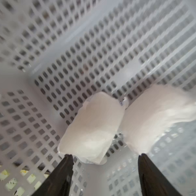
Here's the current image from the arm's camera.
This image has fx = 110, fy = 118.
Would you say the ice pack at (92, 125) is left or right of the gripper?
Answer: Left
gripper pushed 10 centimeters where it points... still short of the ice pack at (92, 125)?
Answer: No
